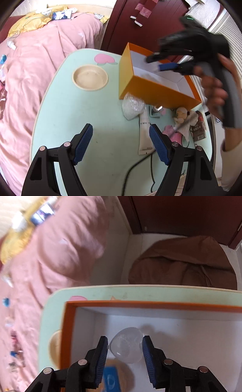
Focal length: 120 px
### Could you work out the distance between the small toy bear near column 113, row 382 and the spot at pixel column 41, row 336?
Just about 7.5 inches.

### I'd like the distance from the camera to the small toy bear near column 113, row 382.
It's about 4.1 inches away.

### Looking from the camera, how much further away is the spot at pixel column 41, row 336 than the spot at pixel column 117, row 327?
1.8 inches farther.

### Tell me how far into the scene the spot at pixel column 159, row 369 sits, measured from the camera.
Maybe 2.6 inches.

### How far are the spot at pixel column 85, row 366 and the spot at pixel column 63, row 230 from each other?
16.0 inches or so.

